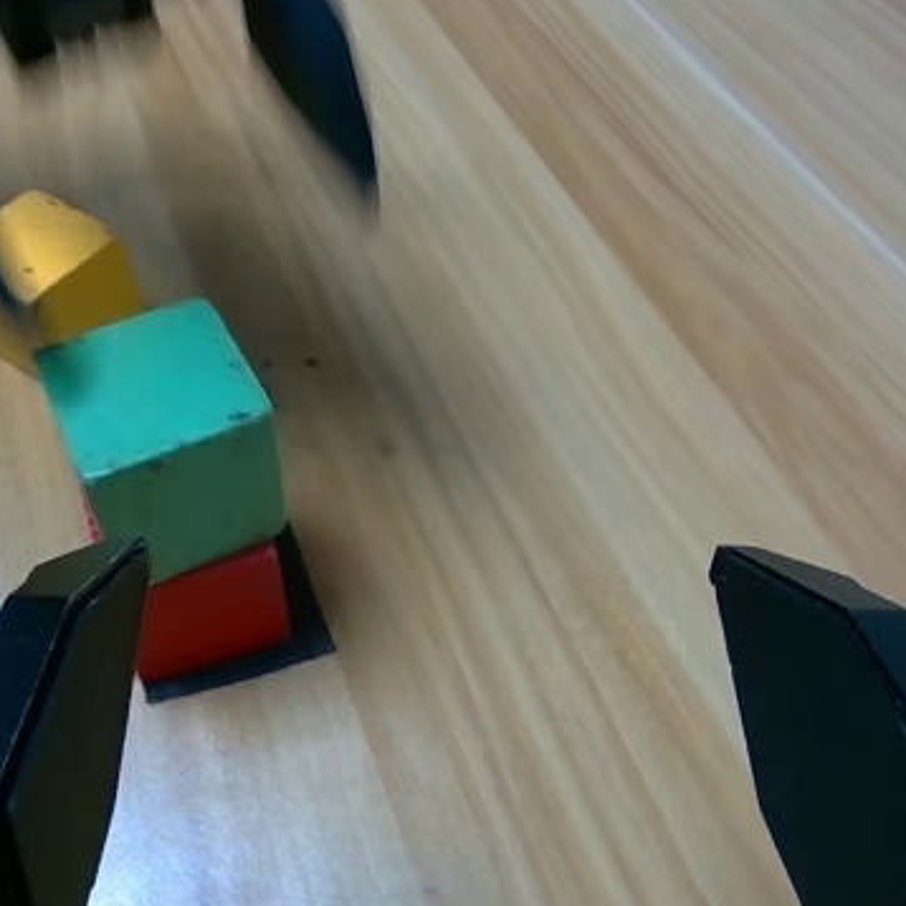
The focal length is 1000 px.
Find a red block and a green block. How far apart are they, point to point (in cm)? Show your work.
Red block: pixel (223, 611), depth: about 23.9 cm
Green block: pixel (163, 408), depth: about 20.5 cm
Gap across the image: about 4.5 cm
Depth gap = 23.9 - 20.5 = 3.4 cm
Total distance = sqrt(gap across the image^2 + depth gap^2) = sqrt(4.5^2 + 3.4^2) = 5.6 cm
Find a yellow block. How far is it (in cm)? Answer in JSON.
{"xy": [62, 261], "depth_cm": 29.5}
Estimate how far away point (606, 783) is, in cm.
22.9
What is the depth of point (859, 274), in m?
0.324
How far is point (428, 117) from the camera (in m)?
0.394
